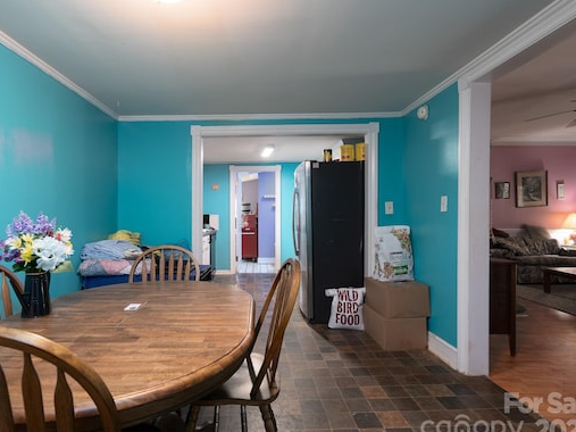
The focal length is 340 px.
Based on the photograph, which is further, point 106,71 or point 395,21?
point 106,71

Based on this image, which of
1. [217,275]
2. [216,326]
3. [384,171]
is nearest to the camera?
[216,326]

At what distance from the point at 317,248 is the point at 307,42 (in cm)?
211

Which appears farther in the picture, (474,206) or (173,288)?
(474,206)

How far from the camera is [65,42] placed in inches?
75.7

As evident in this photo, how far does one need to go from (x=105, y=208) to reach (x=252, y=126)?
171 cm

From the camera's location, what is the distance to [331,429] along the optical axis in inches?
73.7

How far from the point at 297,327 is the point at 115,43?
293 centimetres

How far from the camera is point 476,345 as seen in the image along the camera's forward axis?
2.59 metres

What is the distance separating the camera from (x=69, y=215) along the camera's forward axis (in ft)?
8.27

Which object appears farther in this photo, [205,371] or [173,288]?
[173,288]

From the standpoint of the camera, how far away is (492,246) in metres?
5.71

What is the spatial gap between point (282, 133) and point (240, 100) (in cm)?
70

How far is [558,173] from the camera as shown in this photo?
6633mm

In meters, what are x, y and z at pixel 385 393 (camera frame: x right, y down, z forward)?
(0.62, 1.15, 2.26)

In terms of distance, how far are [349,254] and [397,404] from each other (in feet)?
5.63

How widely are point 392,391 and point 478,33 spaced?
2268mm

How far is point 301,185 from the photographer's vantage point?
383 cm

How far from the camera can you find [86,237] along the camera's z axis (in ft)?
9.21

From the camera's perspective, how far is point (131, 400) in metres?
0.76

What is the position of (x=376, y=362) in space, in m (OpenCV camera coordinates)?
(0.69, 1.15, 2.75)

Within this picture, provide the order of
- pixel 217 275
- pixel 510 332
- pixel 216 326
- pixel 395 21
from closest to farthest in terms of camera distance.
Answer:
pixel 216 326 < pixel 395 21 < pixel 510 332 < pixel 217 275

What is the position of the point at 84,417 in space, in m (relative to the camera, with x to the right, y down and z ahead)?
(-0.45, 0.45, 0.71)
